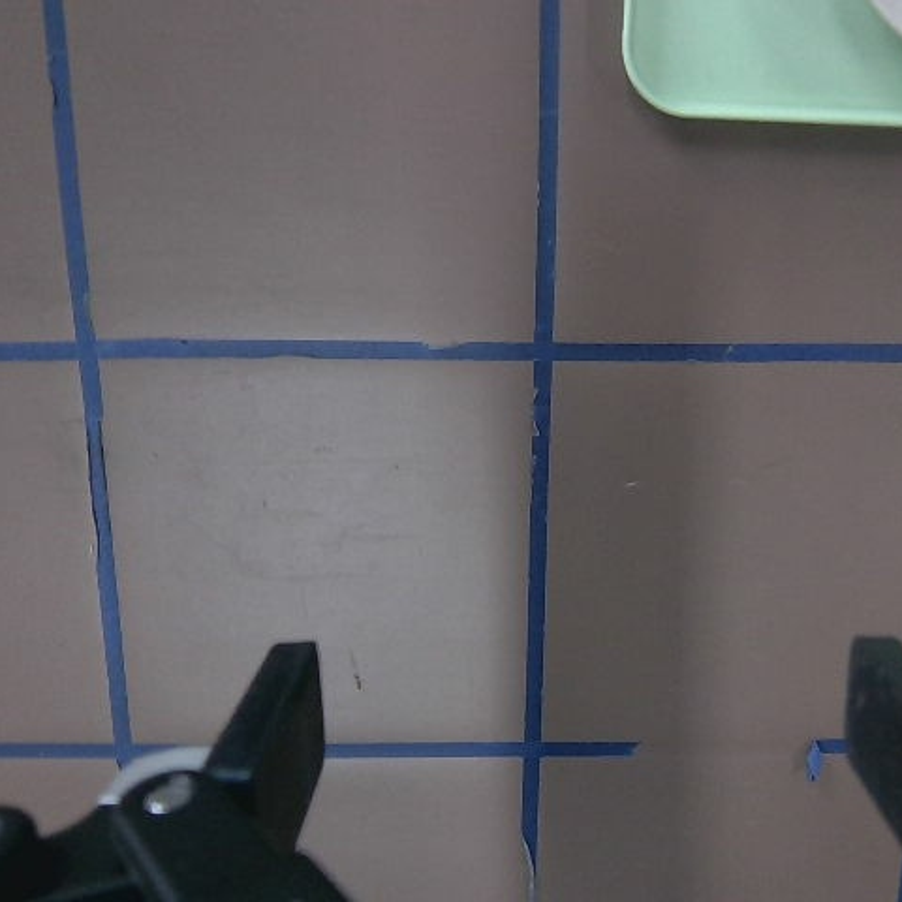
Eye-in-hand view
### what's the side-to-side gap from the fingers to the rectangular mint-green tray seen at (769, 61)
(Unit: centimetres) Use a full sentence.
The left/right displacement of the rectangular mint-green tray relative to the tool tip is 11 cm right.

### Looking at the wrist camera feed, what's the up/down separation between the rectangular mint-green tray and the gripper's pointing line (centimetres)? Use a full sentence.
In the gripper's frame, the rectangular mint-green tray sits relative to its pointing line, up or down, at 17 cm up.

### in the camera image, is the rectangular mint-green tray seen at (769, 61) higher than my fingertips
Yes.

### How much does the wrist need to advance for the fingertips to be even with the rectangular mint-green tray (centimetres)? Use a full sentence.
Moving straight along its axis, the tool tip reaches the level of the rectangular mint-green tray after 32 cm.

